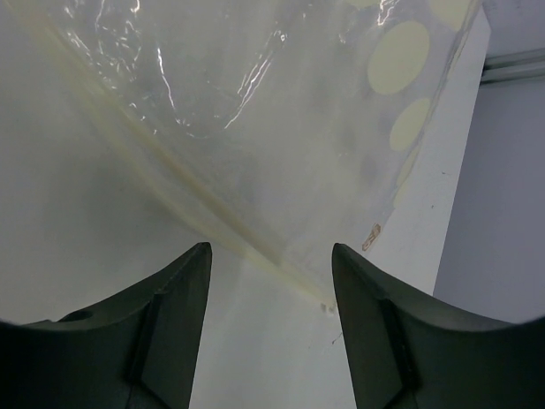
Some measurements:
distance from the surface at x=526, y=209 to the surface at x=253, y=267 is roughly 391 mm
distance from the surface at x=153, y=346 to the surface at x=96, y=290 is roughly 76 mm
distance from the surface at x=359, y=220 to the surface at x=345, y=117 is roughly 80 mm
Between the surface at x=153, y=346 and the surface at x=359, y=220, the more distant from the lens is the surface at x=359, y=220.
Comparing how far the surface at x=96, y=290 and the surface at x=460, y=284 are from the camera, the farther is the surface at x=460, y=284.
